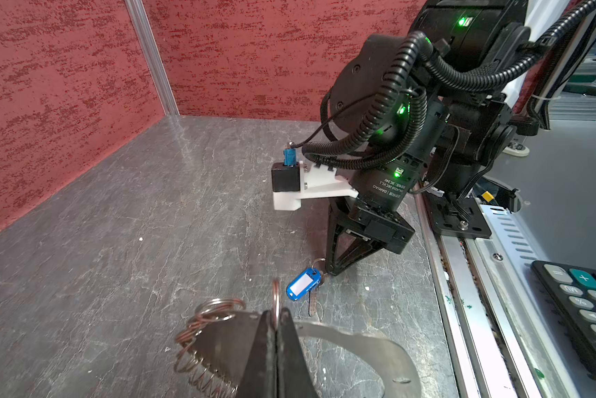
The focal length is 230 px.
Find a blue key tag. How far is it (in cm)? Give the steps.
Position in the image: (309, 279)
Edges: (288, 297), (318, 271)
Apparent size = sqrt((318 - 288)^2 + (297 - 271)^2) = 40 px
Physical size: about 4.9 cm
Depth = focal length * physical size / apparent size = 230 * 4.9 / 40 = 28.2 cm
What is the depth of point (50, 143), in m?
0.505
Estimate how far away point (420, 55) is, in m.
0.146
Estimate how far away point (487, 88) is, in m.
0.180
